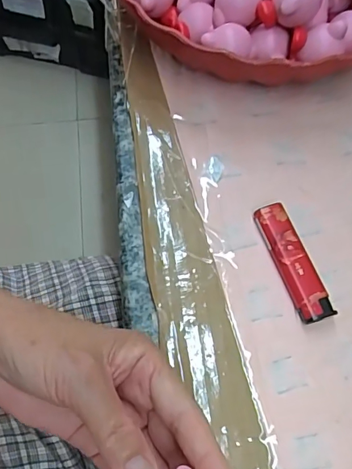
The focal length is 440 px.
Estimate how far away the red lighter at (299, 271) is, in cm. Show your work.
Opposite edges: (266, 205), (319, 321)
Physical span ~ 7.7 cm
Span in the image = sqrt((319 - 266)**2 + (321 - 205)**2) = 128 px
Depth = focal length * physical span / span in the image = 440 * 7.7 / 128 = 26.5 cm
